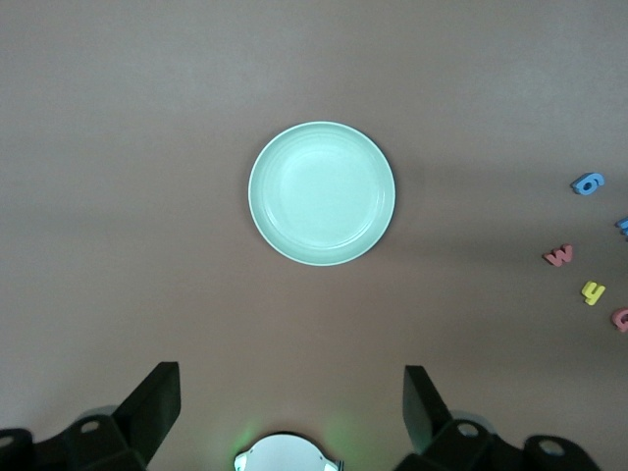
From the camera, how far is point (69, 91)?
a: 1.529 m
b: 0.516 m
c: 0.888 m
b

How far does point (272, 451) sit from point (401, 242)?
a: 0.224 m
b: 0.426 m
b

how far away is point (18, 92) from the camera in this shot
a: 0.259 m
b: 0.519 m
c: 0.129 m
b

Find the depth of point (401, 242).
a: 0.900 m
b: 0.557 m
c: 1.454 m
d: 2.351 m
b

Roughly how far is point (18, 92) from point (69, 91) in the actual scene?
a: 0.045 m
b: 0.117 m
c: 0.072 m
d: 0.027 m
c

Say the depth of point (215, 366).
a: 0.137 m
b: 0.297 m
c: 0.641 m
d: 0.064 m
c

